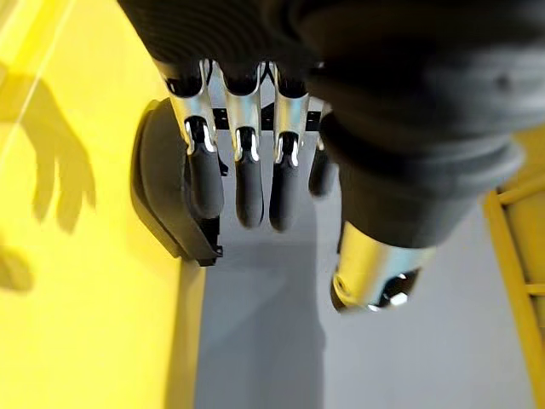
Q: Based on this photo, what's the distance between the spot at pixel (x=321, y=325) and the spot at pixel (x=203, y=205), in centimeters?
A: About 53.8 cm apart.
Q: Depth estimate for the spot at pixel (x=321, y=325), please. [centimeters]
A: Roughly 58.7 cm.
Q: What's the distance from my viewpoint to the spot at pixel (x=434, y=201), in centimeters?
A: Depth: 5.7 cm.
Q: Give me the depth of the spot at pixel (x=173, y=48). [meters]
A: Its depth is about 0.071 m.
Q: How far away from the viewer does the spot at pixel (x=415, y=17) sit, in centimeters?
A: The camera is 3.9 cm from the spot at pixel (x=415, y=17).
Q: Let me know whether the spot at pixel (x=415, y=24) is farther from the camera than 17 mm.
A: yes
